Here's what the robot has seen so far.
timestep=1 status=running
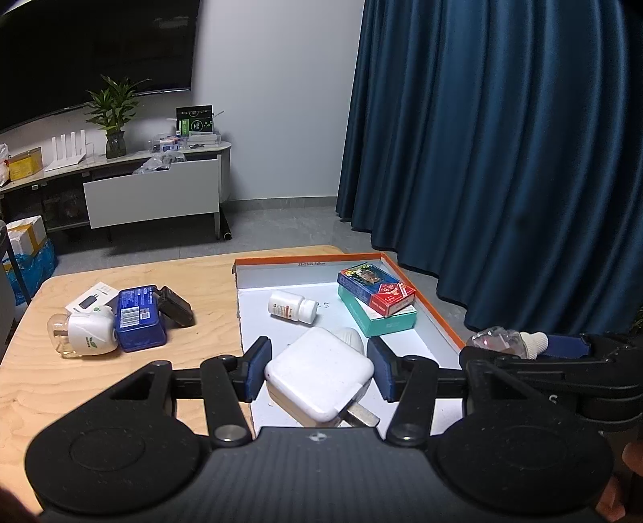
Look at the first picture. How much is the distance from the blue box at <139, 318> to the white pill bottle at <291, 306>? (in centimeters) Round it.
17
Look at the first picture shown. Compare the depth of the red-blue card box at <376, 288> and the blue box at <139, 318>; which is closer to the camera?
blue box
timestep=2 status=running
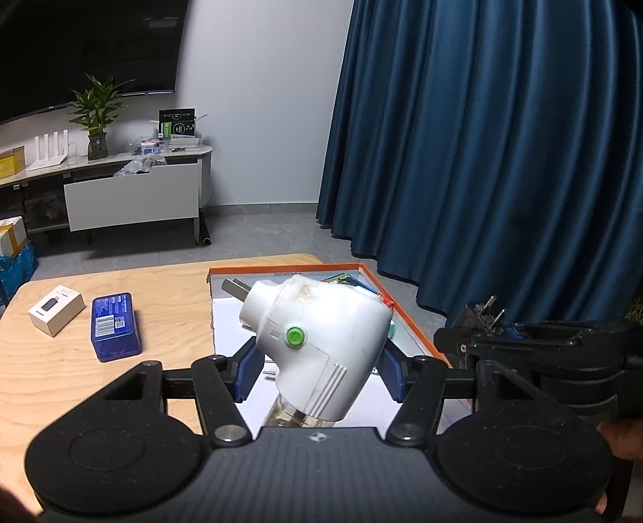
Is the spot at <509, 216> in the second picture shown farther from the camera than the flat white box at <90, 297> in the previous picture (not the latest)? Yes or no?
Yes
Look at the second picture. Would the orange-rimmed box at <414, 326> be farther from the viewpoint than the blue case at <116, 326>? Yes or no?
Yes
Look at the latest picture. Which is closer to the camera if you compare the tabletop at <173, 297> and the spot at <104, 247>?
tabletop at <173, 297>
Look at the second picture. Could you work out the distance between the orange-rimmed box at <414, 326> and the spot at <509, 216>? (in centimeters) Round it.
63
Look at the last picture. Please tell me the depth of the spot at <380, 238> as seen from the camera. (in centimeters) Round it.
130
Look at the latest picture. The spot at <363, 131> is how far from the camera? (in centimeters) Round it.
125
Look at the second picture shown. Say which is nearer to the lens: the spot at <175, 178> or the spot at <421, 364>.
spot at <421, 364>
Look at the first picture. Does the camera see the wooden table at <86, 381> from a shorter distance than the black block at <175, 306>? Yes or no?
Yes
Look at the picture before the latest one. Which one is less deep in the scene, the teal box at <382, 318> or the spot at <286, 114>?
teal box at <382, 318>
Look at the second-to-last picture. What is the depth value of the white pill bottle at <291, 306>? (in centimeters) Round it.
33
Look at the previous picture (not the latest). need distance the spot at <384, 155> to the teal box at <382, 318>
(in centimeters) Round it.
116
